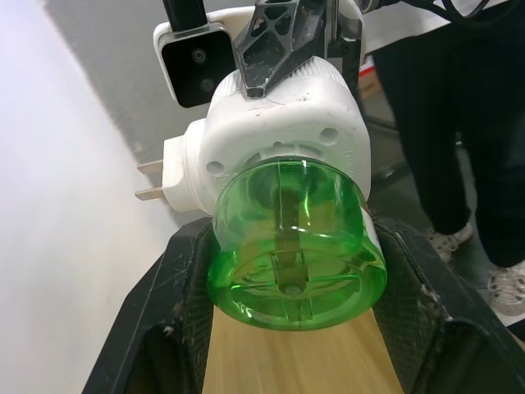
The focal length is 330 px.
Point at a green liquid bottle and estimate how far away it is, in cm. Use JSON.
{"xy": [298, 264], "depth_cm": 7.2}
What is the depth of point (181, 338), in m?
0.059
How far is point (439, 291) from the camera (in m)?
0.060
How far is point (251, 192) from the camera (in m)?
0.079
